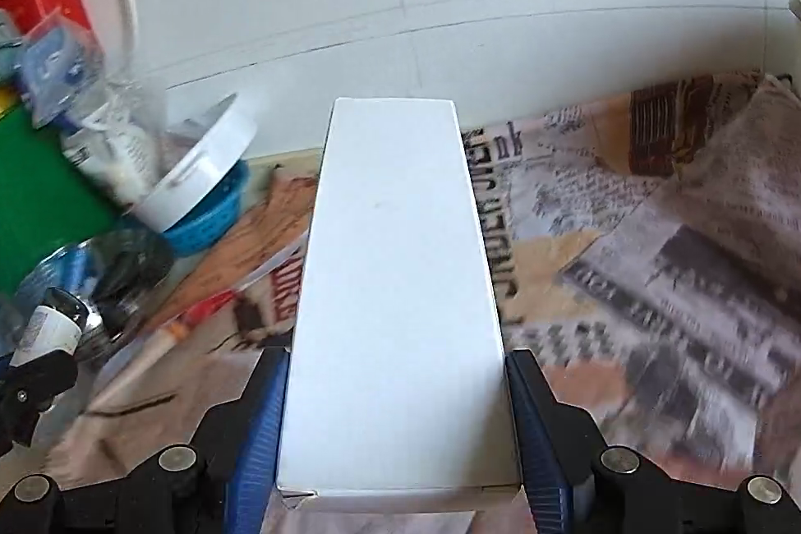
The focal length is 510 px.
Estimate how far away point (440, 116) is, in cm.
19.1
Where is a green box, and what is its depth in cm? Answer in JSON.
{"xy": [5, 204], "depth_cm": 41.2}
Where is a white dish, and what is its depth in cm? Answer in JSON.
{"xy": [198, 172], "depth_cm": 47.5}
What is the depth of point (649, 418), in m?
0.278
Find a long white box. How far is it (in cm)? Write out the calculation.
Position in the image: (395, 303)
Edge pixels: (298, 305), (495, 305)
Size in the image = 495 − 298 = 197 px
True size ≈ 5.0 cm
Distance from the camera = focal length × true size ÷ size in the image = 510 × 5.0 ÷ 197 = 12.9 cm
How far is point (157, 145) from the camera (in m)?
0.500
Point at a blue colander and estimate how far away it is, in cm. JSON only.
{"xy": [210, 221], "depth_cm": 52.9}
